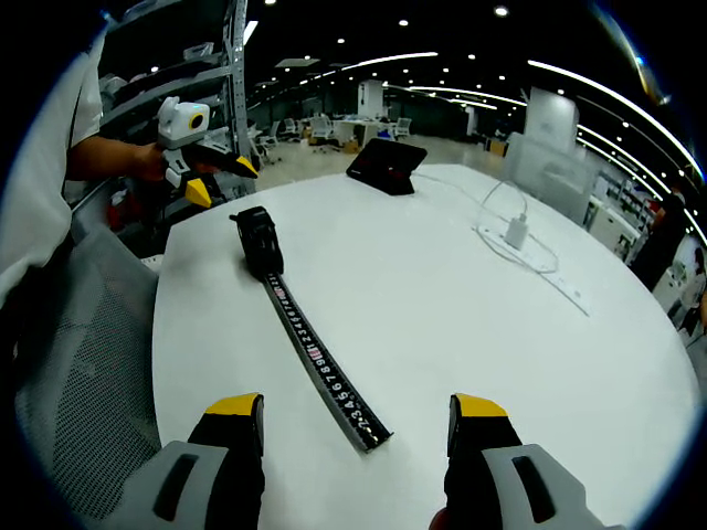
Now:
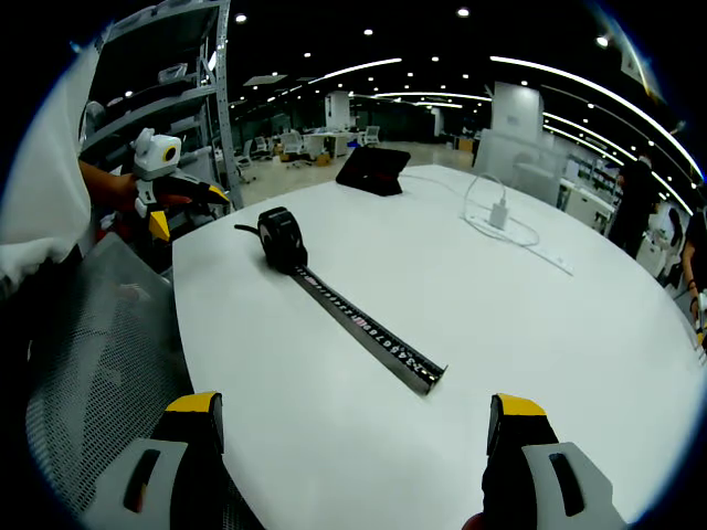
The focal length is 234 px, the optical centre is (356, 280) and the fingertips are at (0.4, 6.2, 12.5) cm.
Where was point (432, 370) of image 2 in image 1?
[378, 430]
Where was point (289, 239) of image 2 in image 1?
[260, 245]
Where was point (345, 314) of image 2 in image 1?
[302, 340]
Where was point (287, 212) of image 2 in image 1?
[266, 213]
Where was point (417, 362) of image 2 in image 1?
[363, 417]
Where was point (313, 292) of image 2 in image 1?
[278, 306]
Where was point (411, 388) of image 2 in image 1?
[352, 442]
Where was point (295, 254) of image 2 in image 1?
[269, 260]
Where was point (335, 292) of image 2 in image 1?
[300, 310]
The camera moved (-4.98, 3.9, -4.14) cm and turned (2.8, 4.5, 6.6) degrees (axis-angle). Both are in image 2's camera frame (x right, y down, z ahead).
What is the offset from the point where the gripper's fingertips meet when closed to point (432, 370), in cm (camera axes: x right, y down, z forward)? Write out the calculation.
Same point in image 1: (378, 430)
Lens distortion: too large to triangulate
Depth ≈ 18.9 cm
Right of the camera ≈ 6.7 cm
Down from the camera ≈ 7.9 cm
From the fingertips = (right, down, depth) - fingertips = (6.7, 7.9, 18.9) - (0.4, 6.2, 12.5) = (6.3, 1.7, 6.4) cm
Between the fingers? no
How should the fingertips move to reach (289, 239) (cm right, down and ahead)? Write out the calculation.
Same point in image 1: (260, 245)
Lens distortion: too large to triangulate
Depth ≈ 30.4 cm
Right of the camera ≈ -9.0 cm
Down from the camera ≈ -5.6 cm
From the fingertips = (right, down, depth) - fingertips = (-9.0, -5.6, 30.4) - (0.4, 6.2, 12.5) = (-9.4, -11.8, 17.9) cm
Between the fingers? no
